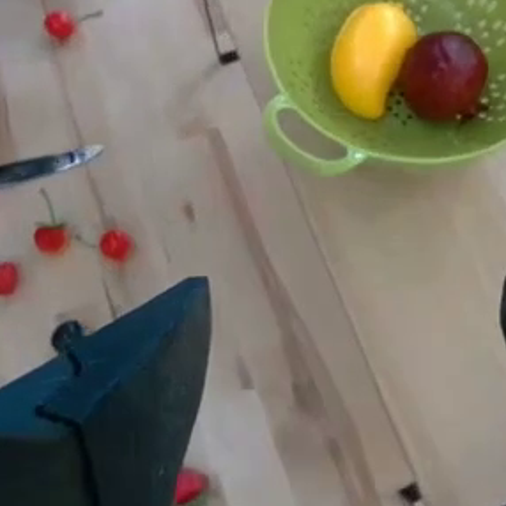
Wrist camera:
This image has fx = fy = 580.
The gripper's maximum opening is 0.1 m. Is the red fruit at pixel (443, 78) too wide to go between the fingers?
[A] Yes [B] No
[B]
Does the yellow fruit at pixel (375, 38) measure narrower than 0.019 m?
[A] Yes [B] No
[B]
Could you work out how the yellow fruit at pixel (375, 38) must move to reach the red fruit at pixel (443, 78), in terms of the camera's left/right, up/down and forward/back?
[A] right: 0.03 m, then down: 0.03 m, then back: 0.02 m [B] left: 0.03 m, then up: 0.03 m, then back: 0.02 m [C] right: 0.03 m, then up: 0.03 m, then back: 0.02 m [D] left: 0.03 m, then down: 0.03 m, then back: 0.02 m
[A]
